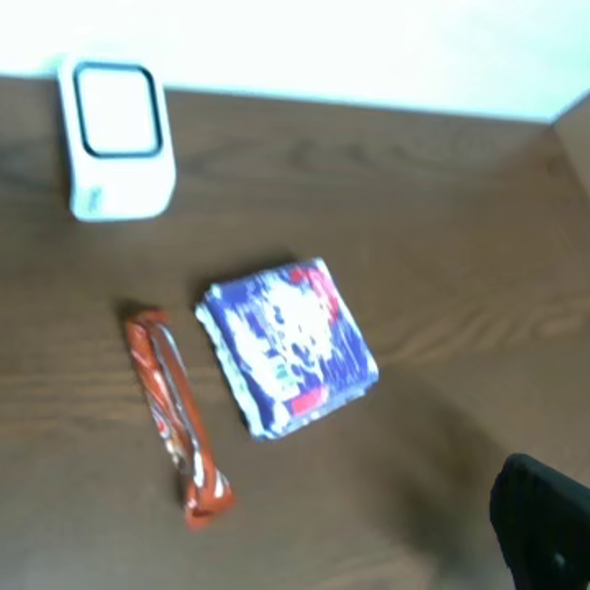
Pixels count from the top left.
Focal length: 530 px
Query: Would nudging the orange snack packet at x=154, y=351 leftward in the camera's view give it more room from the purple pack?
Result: yes
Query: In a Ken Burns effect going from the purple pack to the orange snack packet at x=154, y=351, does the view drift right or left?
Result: left
